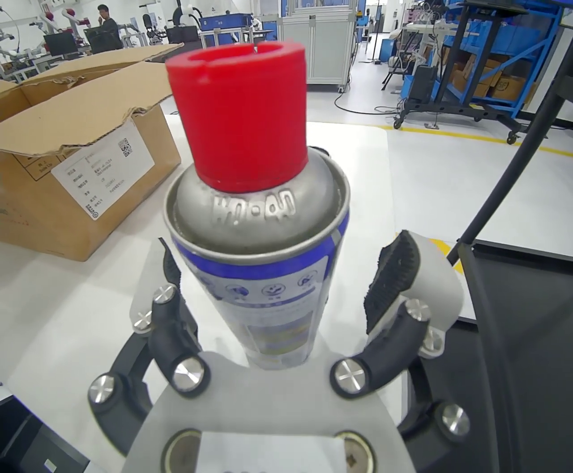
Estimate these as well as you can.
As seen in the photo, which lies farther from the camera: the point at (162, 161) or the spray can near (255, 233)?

The point at (162, 161)

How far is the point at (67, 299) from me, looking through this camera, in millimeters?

216 millimeters

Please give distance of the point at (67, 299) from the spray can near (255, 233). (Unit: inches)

11.1 inches

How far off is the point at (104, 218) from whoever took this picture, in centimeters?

26.5 centimeters

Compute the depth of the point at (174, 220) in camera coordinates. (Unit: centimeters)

7.2 centimeters

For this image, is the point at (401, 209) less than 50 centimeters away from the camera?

No

